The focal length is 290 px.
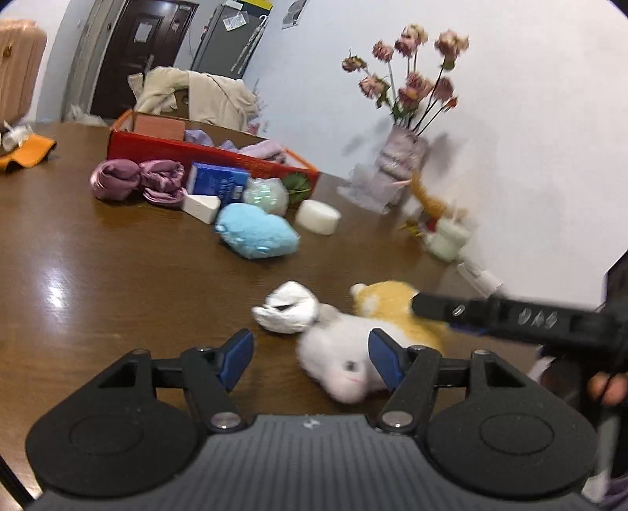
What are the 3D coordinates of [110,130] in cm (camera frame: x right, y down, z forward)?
(-25.7, -16.7, 27.7)

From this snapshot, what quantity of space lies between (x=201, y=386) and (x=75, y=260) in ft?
0.662

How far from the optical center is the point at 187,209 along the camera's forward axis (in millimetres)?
325

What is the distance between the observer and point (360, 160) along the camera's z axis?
43.66 inches

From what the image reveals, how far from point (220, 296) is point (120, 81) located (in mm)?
4857

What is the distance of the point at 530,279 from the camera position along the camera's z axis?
0.569m

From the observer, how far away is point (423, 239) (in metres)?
0.678

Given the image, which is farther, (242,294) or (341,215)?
(341,215)

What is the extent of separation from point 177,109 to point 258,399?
1223 mm

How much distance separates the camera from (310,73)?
148.6 cm

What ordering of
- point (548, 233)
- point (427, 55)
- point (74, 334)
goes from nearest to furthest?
1. point (74, 334)
2. point (548, 233)
3. point (427, 55)

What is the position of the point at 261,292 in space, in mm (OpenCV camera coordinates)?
(-47, 26, 259)

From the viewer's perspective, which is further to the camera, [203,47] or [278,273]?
[203,47]

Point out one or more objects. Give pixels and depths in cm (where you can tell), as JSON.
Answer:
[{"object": "crumpled white cloth", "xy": [291, 309], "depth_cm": 23.8}, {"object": "red box", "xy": [212, 151], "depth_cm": 35.9}, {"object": "blue plush", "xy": [257, 232], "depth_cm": 29.0}, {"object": "white plush", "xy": [338, 354]}]

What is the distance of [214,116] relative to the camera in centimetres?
107.5

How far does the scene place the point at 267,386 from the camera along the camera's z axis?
0.175 m

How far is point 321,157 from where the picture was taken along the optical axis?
52.47 inches

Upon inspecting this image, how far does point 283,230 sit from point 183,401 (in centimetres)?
21.5
